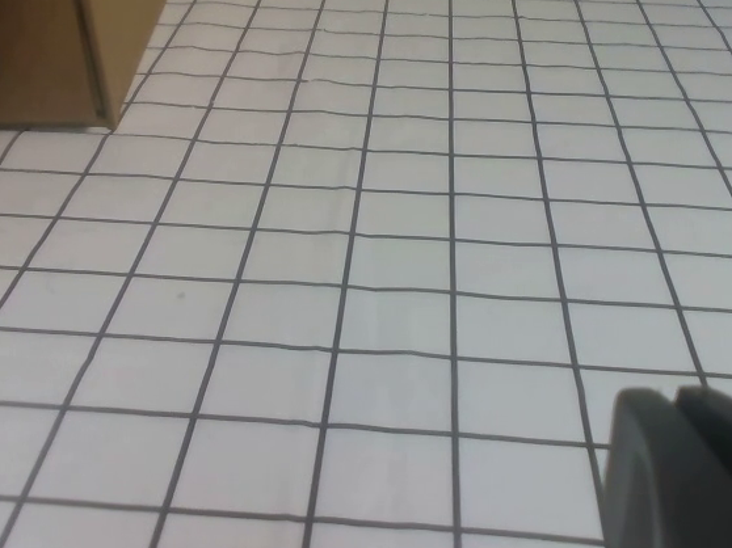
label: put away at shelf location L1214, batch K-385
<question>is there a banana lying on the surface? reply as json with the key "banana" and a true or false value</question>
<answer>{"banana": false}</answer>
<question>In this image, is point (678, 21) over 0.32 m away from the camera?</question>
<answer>Yes</answer>
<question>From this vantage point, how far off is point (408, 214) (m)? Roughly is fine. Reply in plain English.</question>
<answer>The distance between the lens and point (408, 214) is 0.39 m.</answer>
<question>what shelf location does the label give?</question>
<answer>L1214</answer>
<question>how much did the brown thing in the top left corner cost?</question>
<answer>i can't tell its price from a photo.</answer>
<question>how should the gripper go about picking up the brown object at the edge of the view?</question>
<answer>move closer, then grip it gently</answer>
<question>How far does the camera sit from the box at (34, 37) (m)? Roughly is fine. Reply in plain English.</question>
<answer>The box at (34, 37) has a depth from the camera of 0.41 m.</answer>
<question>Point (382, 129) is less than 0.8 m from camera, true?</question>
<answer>Yes</answer>
